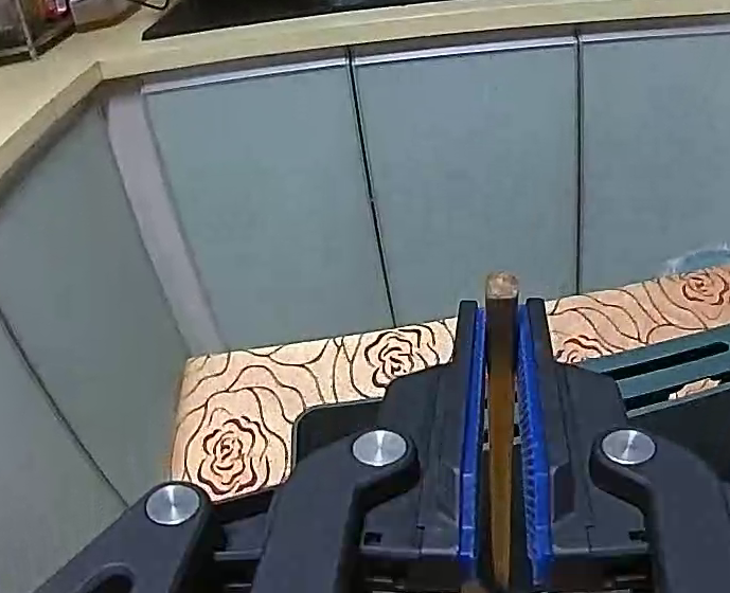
Query: How far is the point at (542, 137) from where the picture was taken (meters)?
Result: 1.039
Query: Which sits in front relative to the camera, the point at (300, 485) or the point at (537, 227)?
Result: point at (300, 485)
Query: Report the depth value at the point at (111, 305). [meters]
Result: 1.052
Query: Please tell me the depth of the point at (247, 180) as seen from the camera. [meters]
Result: 1.117
Query: camera to the point at (294, 89) distance pls
[meters]
Result: 1.007
Query: Quick one: depth of the point at (470, 294) (meters)?
Result: 1.256
